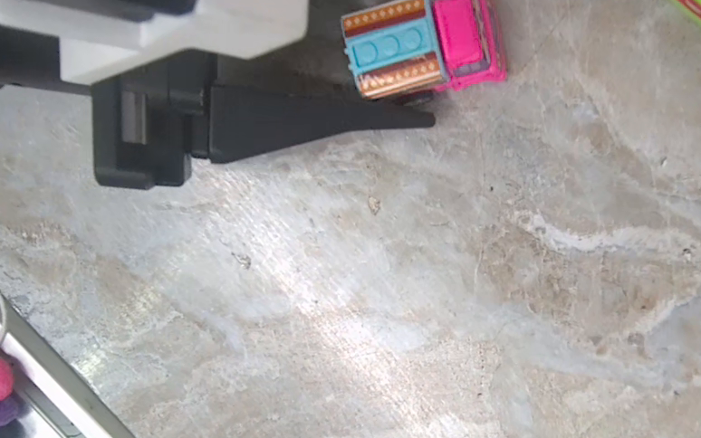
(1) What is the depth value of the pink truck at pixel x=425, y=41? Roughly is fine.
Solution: 20 centimeters
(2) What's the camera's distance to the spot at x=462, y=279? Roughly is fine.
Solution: 24 centimeters
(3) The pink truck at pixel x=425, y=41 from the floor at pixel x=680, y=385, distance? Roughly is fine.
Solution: 15 centimeters
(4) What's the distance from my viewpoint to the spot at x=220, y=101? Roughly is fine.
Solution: 19 centimeters
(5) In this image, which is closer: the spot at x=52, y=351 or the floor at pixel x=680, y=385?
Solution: the floor at pixel x=680, y=385
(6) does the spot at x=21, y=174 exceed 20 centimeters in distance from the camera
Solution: yes
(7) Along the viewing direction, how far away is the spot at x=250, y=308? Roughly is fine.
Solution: 27 centimeters
